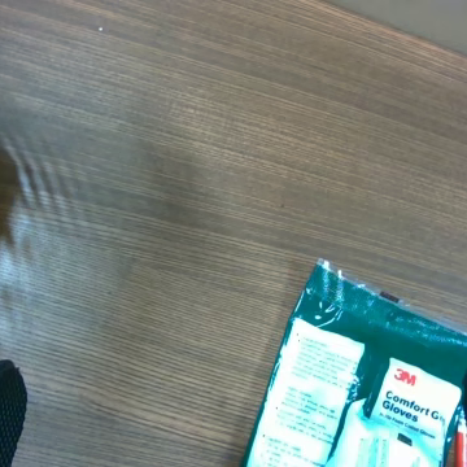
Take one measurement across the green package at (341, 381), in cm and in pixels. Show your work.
True size ≈ 13.2 cm
Opposite edges: (276, 360), (455, 419)
Apparent size = √((455 - 276)² + (419 - 360)²) = 188 px
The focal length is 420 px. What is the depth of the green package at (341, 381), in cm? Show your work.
Depth = focal length × true size / apparent size = 420 × 13.2 / 188 = 29.5 cm
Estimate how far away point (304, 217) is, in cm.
32.9
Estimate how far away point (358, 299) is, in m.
0.308
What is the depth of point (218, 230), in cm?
31.5
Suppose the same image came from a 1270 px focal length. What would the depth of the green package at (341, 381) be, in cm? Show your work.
Depth = focal length × true size / apparent size = 1270 × 13.2 / 188 = 89.2 cm
